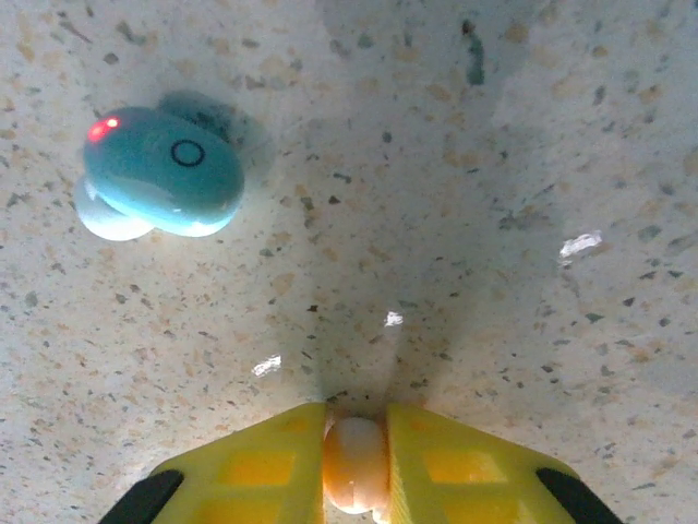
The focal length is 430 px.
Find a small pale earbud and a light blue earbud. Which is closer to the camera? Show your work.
Small pale earbud: pixel (356, 464), depth ≈ 8.2 cm
Light blue earbud: pixel (164, 180), depth ≈ 5.5 cm
Compare the depths: 5.5 < 8.2
Closer: light blue earbud
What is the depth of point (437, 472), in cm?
7.1
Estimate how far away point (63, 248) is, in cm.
7.9
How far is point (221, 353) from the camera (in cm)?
8.8
